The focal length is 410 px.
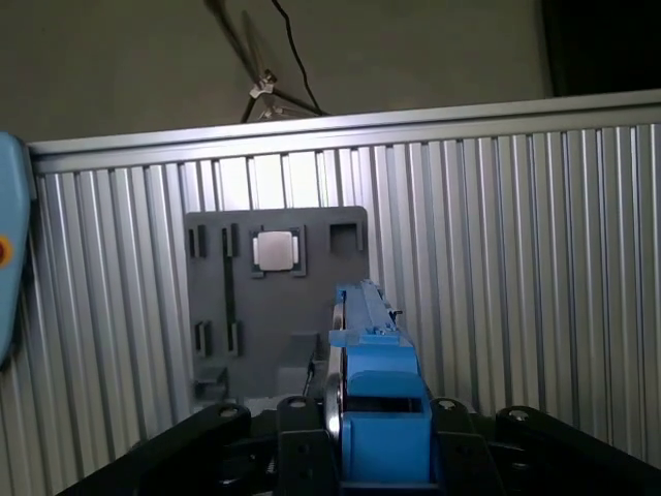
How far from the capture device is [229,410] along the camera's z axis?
0.114m

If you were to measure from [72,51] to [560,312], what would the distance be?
156.0cm

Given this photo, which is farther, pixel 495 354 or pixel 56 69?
pixel 56 69

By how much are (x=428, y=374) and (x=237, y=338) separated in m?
0.221

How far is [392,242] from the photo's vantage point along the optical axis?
0.472 meters

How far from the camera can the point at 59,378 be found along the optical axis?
46.7 centimetres

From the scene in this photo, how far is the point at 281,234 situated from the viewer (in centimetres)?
44.8

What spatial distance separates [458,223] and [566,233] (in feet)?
0.417

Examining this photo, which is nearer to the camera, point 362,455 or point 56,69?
point 362,455

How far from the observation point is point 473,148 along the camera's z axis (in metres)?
0.472

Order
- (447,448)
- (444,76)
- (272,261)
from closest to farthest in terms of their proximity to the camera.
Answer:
(447,448) → (272,261) → (444,76)

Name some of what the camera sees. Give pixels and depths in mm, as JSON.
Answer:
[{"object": "grey fixture plate", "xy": [309, 301], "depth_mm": 458}, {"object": "small square chip", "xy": [276, 251], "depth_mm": 449}]

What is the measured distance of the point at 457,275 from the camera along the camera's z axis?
47.2 cm

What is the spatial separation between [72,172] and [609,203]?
621 millimetres

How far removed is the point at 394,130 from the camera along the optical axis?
0.469 metres

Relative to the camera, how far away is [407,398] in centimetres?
11.5

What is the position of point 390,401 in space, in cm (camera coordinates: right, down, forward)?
(1.7, 4.2, 11.6)

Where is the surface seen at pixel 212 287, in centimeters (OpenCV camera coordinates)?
(-13.0, 3.8, 45.3)
